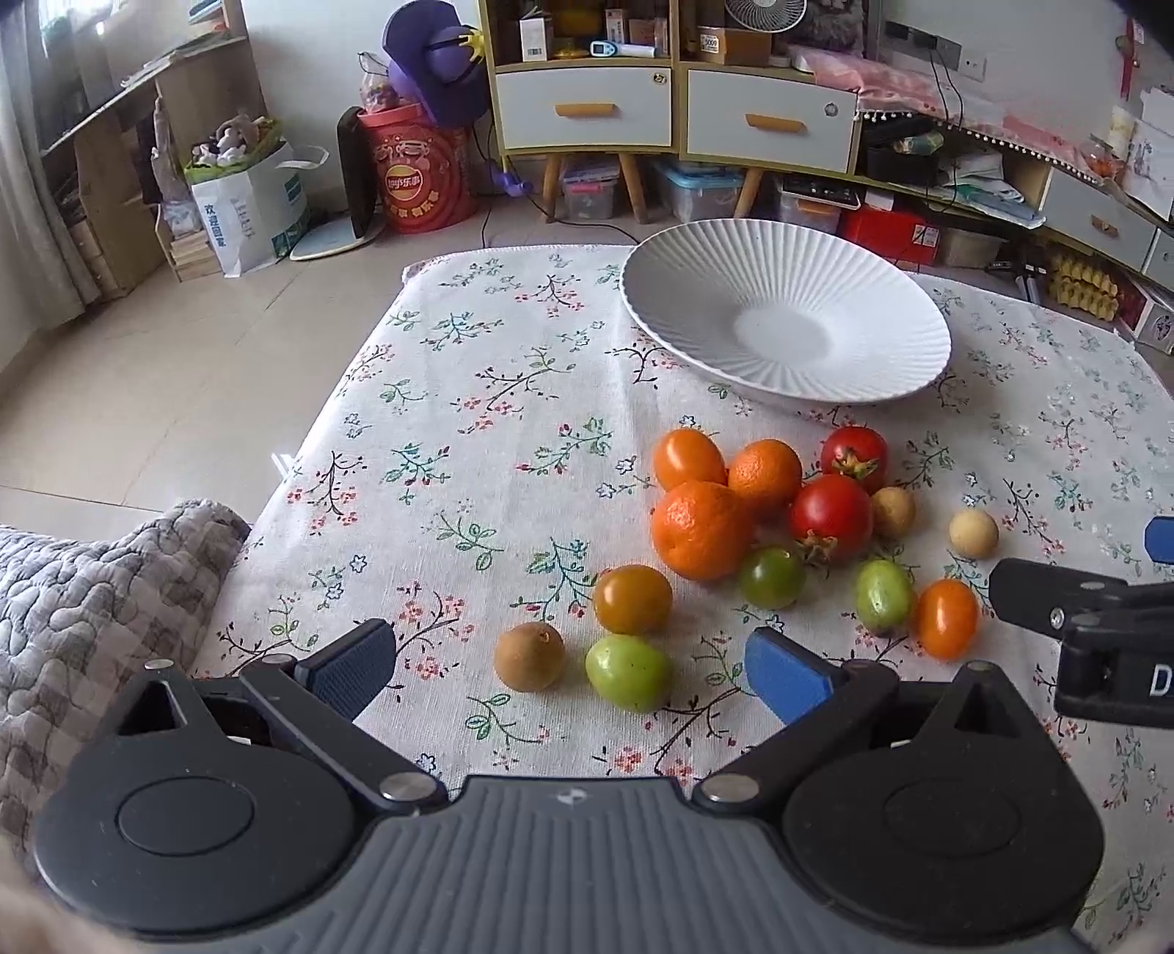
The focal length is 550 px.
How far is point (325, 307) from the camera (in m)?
1.047
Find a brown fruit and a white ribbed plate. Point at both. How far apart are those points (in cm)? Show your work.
Brown fruit: at (529, 655), depth ≈ 19.4 cm
White ribbed plate: at (866, 368), depth ≈ 27.4 cm
Difference in the image plane ≈ 22.7 cm
Depth difference = 27.4 − 19.4 = 8.0 cm
Total distance = √(difference in the image plane² + depth difference²) = √(22.7² + 8.0²) = 24.1 cm
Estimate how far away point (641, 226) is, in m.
1.126
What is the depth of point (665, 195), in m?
1.141
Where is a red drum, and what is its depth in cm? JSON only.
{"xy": [423, 177], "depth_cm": 109.4}
